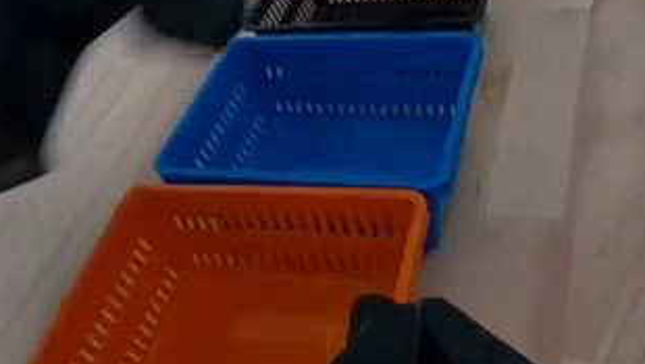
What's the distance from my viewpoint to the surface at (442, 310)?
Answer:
0.097m
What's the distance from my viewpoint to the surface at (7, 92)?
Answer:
0.218m
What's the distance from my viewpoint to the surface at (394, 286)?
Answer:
0.327m
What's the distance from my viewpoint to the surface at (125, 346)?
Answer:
0.330m
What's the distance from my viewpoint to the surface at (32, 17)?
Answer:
0.229m
